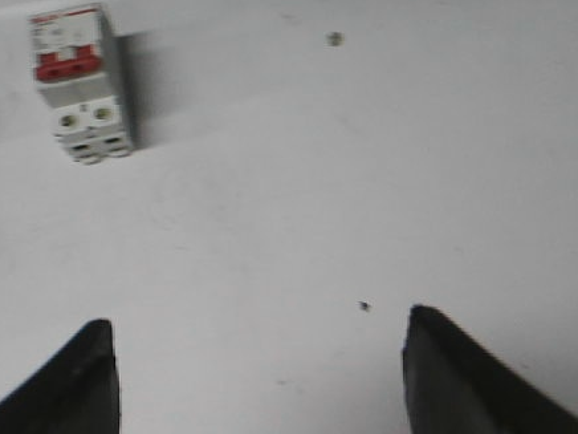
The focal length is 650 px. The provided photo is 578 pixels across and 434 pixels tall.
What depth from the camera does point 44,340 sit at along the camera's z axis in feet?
1.133

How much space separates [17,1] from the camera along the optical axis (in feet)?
1.323

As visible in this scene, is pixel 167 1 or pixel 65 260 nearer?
pixel 65 260

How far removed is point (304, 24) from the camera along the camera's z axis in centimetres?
40.7

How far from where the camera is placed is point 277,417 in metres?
0.337

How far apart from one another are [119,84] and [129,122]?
2.3 cm

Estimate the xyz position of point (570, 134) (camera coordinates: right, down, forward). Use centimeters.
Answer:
(16.3, -4.8, 38.8)

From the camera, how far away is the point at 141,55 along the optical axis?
1.303 feet

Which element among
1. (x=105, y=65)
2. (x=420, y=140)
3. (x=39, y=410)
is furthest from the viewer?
(x=420, y=140)

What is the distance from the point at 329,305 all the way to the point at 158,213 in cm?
10.9

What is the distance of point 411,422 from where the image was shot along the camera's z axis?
0.114 m

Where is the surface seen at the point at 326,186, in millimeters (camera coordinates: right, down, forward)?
(22, -18, 375)

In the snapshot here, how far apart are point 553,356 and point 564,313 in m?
0.023

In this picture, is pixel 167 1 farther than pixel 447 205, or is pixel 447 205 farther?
pixel 167 1

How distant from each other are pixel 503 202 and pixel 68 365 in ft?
1.052

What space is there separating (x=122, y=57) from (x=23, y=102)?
6.5 cm

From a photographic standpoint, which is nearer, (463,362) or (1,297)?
(463,362)

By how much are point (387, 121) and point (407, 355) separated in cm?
28.9

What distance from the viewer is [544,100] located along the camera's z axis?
395 millimetres

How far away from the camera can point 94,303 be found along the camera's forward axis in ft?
1.154

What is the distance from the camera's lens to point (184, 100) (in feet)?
1.277

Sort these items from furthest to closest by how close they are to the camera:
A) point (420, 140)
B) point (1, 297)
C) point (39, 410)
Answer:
point (420, 140) → point (1, 297) → point (39, 410)

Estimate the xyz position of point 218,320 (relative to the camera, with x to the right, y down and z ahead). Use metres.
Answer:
(-0.038, 0.055, 0.350)
